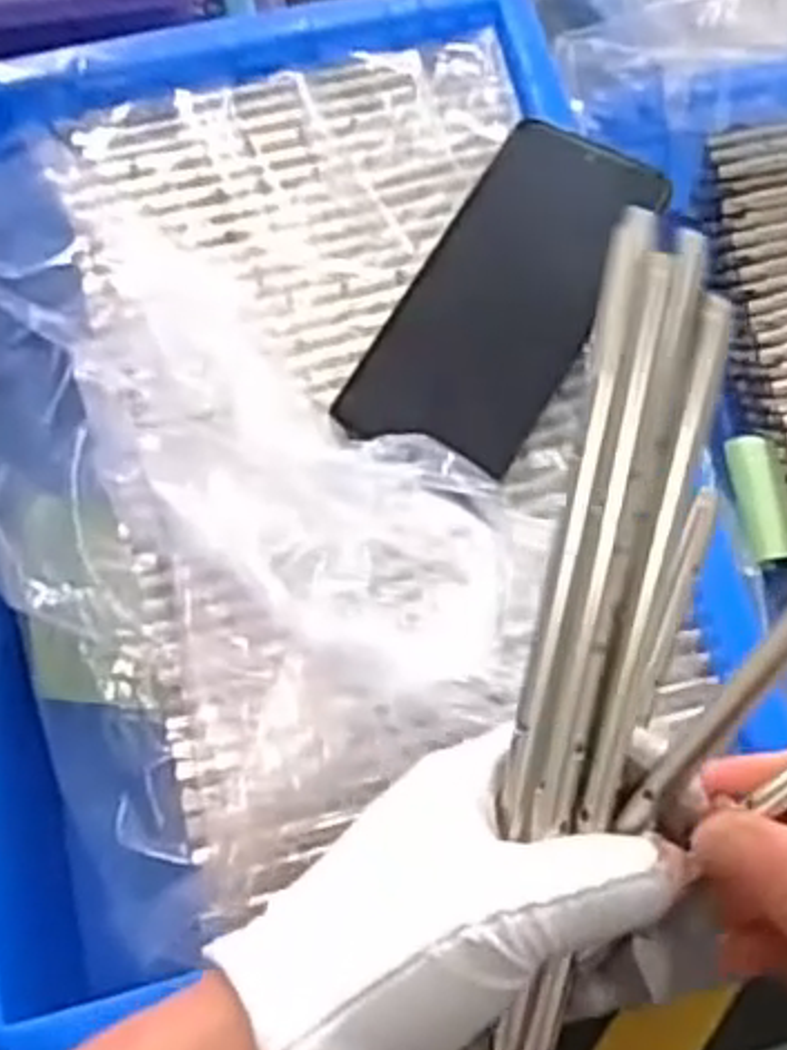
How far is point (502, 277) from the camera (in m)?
0.54
